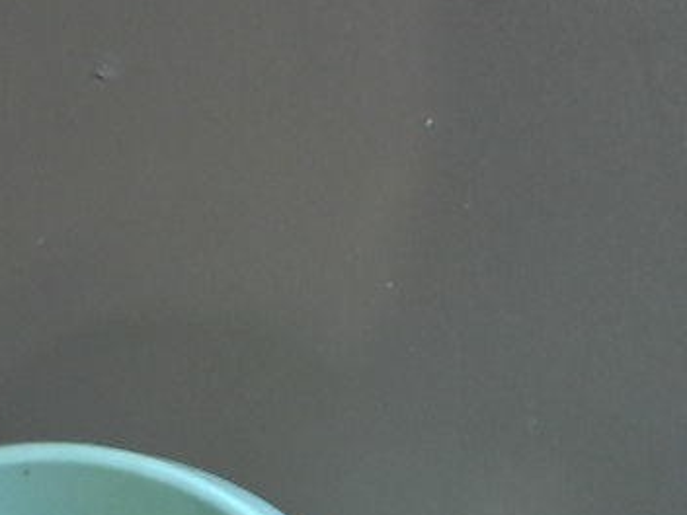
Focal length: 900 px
What depth would a depth sensor at the camera report for the spot at (352, 186) in inches?

around 8.2 inches

How far back from the lens is the spot at (242, 158) in inches?

around 8.4 inches

what is distance of the spot at (133, 299) to the camera
(in inches)

around 8.6 inches

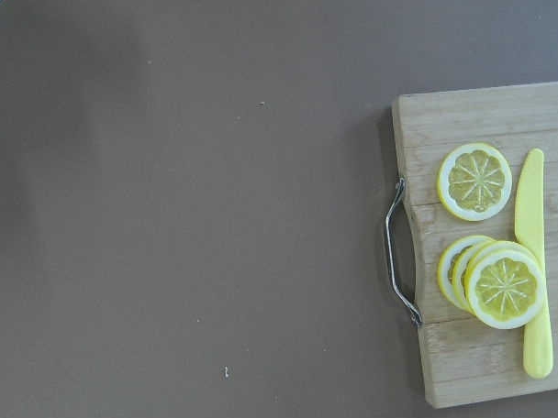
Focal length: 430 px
What depth would a depth sensor at the camera report for the spot at (523, 85) in inches?

around 13.1 inches

How far back from the lens is the spot at (51, 60) in inches?

around 12.6 inches

what is distance of the spot at (352, 159) to the camera
(in inches)

around 13.2 inches

